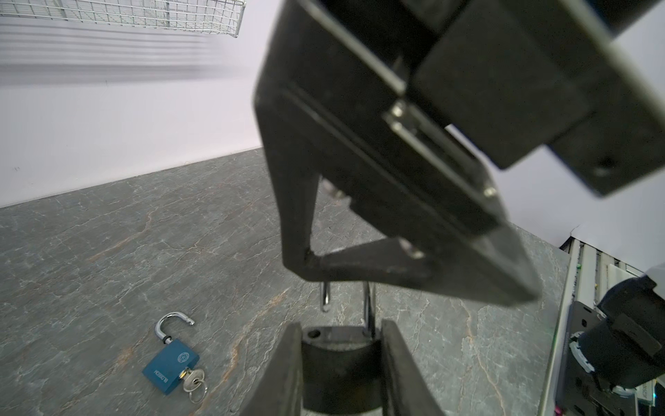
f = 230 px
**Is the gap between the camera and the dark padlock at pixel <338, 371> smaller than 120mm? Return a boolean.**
true

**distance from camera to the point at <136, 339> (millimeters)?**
about 266mm

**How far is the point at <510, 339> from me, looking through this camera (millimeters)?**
about 328mm

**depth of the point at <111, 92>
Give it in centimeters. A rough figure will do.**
about 44cm

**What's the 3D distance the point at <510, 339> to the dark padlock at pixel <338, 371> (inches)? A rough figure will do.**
about 14in

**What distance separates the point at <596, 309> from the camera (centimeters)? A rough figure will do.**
about 39cm

